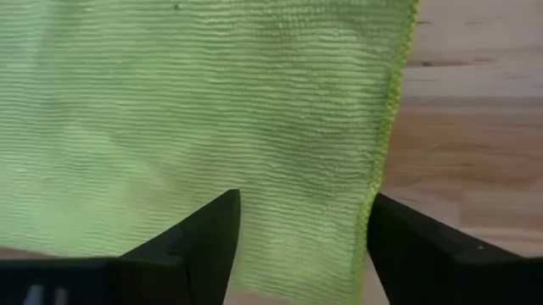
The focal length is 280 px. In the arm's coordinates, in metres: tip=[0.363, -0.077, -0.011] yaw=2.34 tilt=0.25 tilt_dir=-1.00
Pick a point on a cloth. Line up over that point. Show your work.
Cloth: pixel (178, 101)
Spot straight below the gripper: (303, 199)
Error right in the picture ≈ -0.049 m
Error up in the picture ≈ 0.037 m
Picture right, in the arm's axes = (cos(yaw), sin(yaw)) = (cos(2.34), sin(2.34)) = (-0.696, 0.718)
Picture up, in the arm's axes = (-sin(yaw), cos(yaw)) = (-0.718, -0.696)
Move = error right · picture right + error up · picture up = -0.049 · (-0.696, 0.718) + 0.037 · (-0.718, -0.696) = (0.008, -0.061) m
Goal = tip + move = (0.363, -0.077) + (0.008, -0.061) = (0.371, -0.138) m
Length of the move = √(0.008² + (-0.061)²) = 0.062 m
Lined up before the move (within 0.02 m)? 0.062 ≥ 0.02, so no
